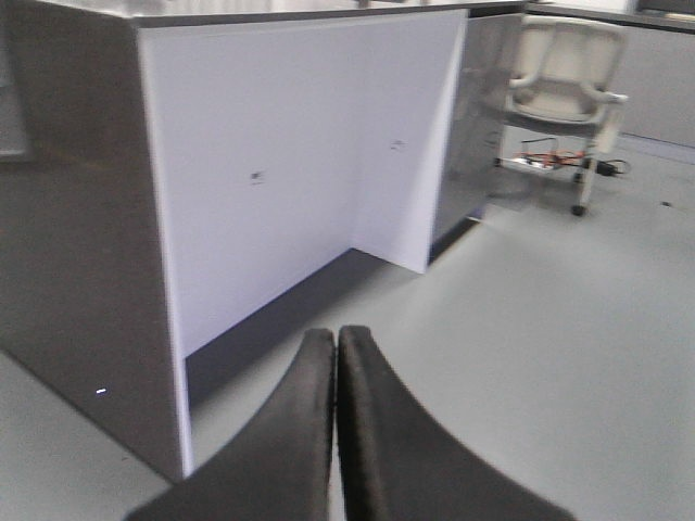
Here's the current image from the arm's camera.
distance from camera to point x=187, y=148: 125.5 cm
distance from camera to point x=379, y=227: 200.3 cm
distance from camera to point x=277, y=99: 146.7 cm
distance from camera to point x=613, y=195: 281.6 cm
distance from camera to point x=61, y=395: 129.9 cm
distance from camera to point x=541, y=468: 122.5 cm
